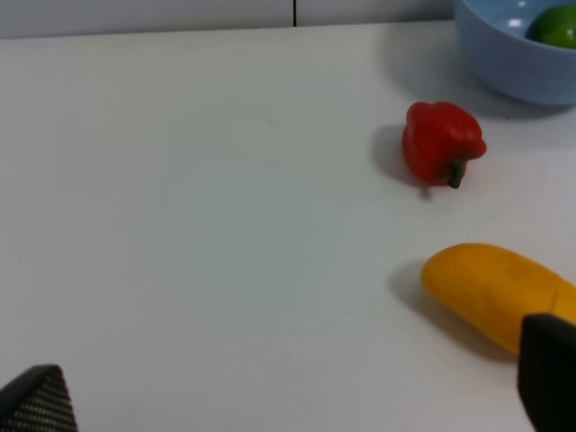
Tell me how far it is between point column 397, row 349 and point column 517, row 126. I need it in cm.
29.0 centimetres

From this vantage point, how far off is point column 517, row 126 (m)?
0.555 metres

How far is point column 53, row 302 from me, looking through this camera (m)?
0.416 metres

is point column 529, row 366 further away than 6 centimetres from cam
Yes

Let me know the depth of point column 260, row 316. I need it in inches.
16.1 inches

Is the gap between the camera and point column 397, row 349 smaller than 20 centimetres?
No

